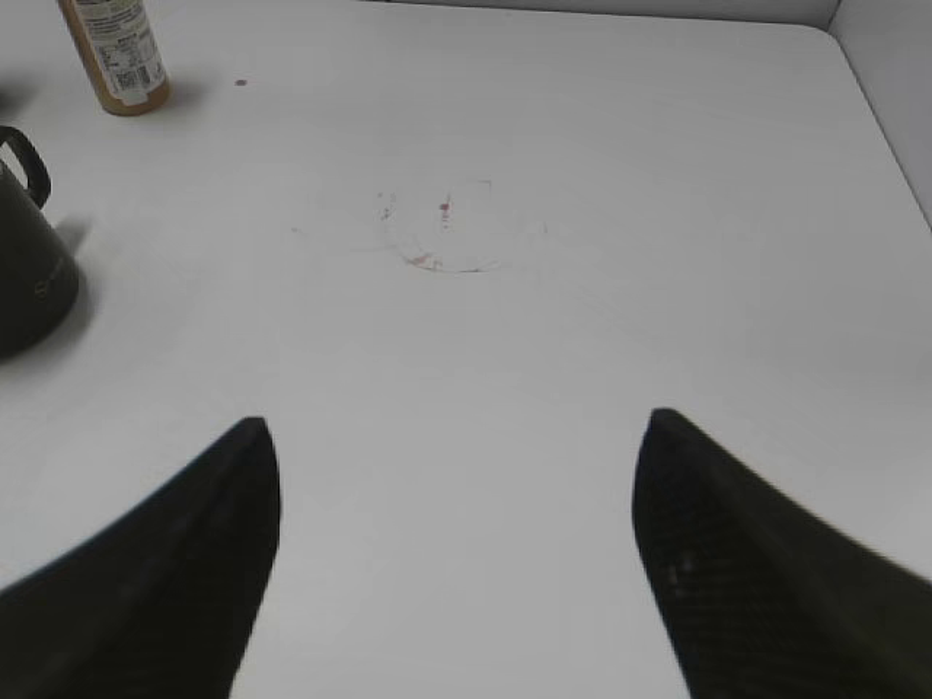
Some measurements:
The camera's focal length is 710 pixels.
If the hand keeps moving straight where it points, how far until the fingertips are level with the handle seen at <37, 175>?
33.3 centimeters
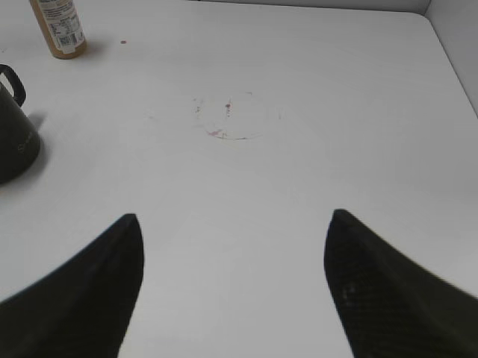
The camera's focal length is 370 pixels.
If the hand keeps moving straight where it points, how far until the fingertips are level with the handle seen at <19, 89>?
33.3 centimeters
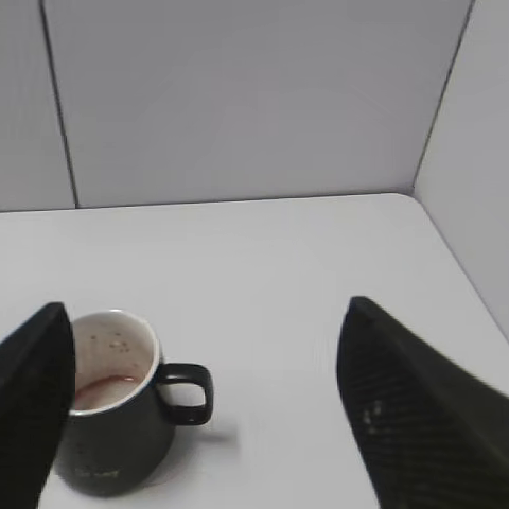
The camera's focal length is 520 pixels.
If the hand keeps moving straight where it points, how far until the fingertips are level with the handle seen at <172, 373>?
16.3 centimeters
